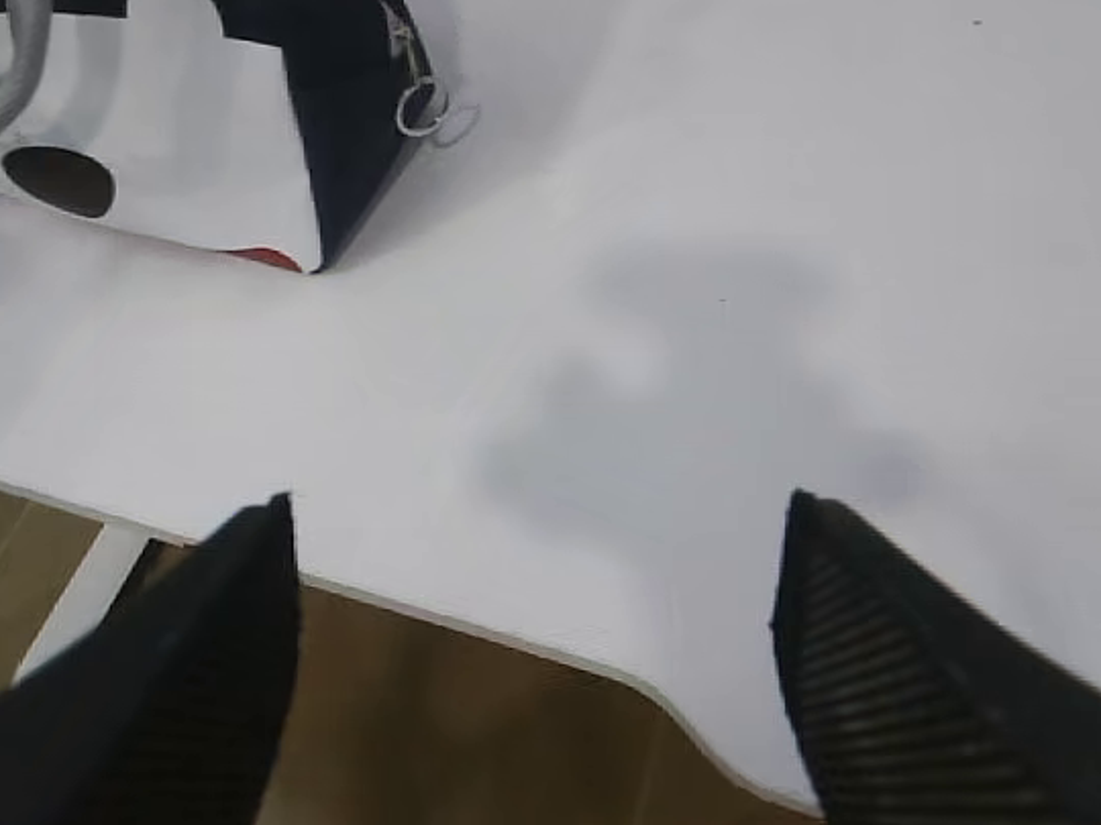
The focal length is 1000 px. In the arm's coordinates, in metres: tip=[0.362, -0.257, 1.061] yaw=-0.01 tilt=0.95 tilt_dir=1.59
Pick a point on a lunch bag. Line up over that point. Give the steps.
Lunch bag: at (174, 72)
Spot straight below the gripper: (556, 808)
Offset right in the image ≈ -0.152 m
Offset up in the image ≈ 0.272 m
Image right, in the arm's axes = (cos(yaw), sin(yaw)) = (cos(-0.01), sin(-0.01)) = (1.000, -0.010)
Image up, in the arm's axes = (-sin(yaw), cos(yaw)) = (0.010, 1.000)
Move = offset right × image right + offset up × image up = -0.152 × (1.000, -0.010) + 0.272 × (0.010, 1.000) = (-0.149, 0.274) m
Target = tip + move = (0.362, -0.257) + (-0.149, 0.274) = (0.213, 0.017) m
Distance to move = √((-0.149)² + 0.274²) = 0.312 m
Lined up before the move (within 0.02 m)? 0.312 ≥ 0.02, so no
